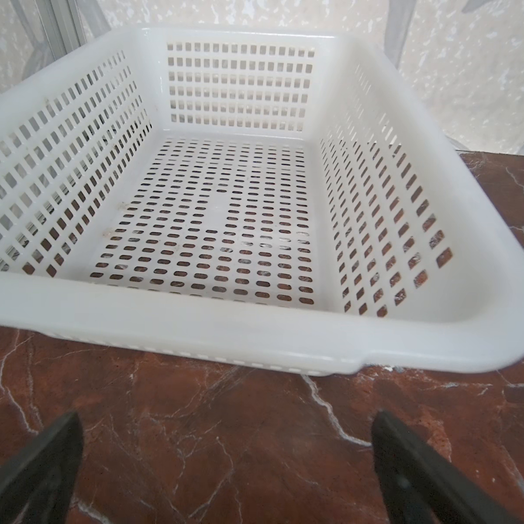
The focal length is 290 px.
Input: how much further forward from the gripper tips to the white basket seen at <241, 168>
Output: 26.8 cm.
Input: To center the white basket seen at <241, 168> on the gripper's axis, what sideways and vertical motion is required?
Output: Right by 2.0 cm, up by 2.8 cm.
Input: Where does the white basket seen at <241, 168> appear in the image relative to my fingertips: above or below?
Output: Above.
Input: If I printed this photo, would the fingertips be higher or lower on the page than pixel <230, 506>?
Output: Higher.
